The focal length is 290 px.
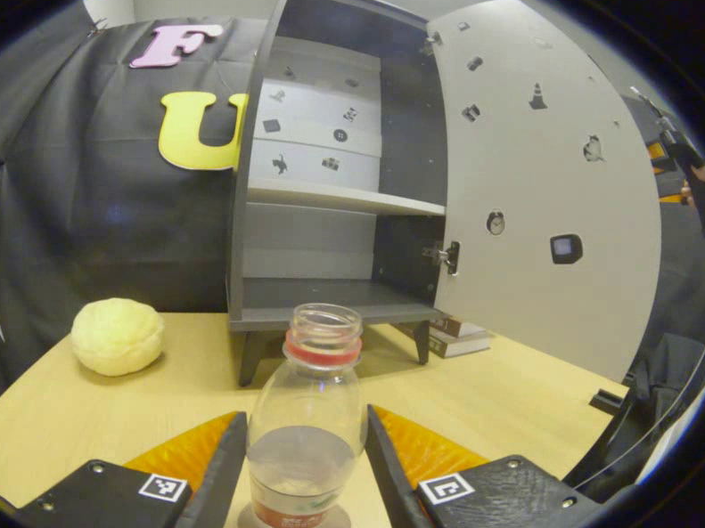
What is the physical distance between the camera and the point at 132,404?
0.241m

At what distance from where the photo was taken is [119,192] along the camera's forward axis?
19.79 inches

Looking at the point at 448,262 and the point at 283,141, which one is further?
the point at 283,141

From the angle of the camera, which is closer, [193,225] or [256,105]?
[256,105]

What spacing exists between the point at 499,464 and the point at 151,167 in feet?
2.624

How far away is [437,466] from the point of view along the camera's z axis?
0.083 metres

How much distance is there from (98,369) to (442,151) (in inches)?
27.80

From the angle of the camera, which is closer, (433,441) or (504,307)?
(433,441)

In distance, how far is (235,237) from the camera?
308mm

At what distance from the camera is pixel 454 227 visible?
451mm

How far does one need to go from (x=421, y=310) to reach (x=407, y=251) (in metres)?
0.161

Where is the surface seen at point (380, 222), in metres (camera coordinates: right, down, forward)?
(0.067, -0.113, 0.671)

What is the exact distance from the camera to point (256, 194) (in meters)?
0.401

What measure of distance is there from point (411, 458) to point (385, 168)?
67.6 centimetres

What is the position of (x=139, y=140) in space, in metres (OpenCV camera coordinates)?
(-0.517, -0.381, 0.511)

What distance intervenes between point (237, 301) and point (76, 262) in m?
0.560

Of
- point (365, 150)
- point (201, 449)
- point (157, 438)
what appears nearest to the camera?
point (201, 449)

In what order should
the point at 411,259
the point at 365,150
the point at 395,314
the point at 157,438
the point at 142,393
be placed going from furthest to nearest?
1. the point at 365,150
2. the point at 411,259
3. the point at 395,314
4. the point at 142,393
5. the point at 157,438

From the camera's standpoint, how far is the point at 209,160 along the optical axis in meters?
0.605

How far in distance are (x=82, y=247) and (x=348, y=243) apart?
2.213 ft

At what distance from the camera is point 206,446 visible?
8.6 cm

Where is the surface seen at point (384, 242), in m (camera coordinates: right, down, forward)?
(0.075, -0.056, 0.652)

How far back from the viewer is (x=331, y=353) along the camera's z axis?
0.357 ft
